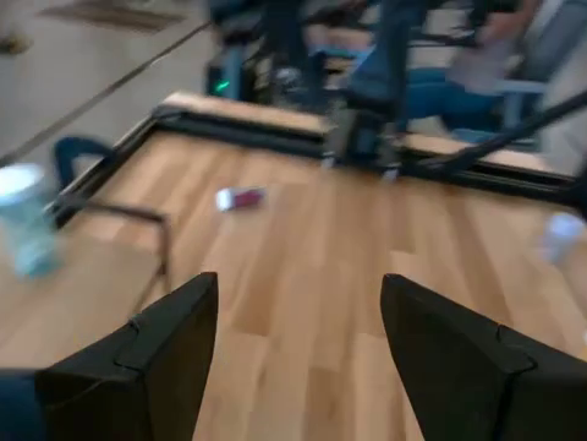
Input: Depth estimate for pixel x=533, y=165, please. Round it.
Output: approx. 29 inches
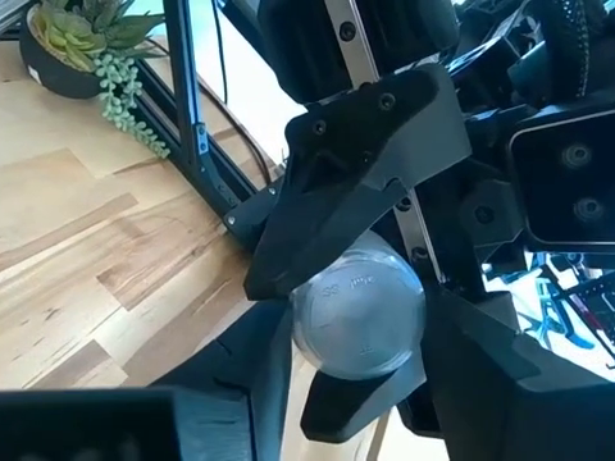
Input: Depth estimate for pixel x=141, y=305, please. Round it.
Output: approx. 16 inches
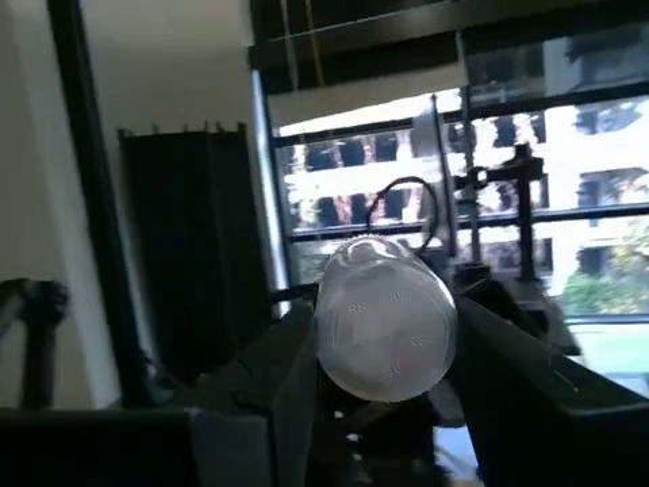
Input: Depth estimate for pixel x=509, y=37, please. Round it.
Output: approx. 121 inches
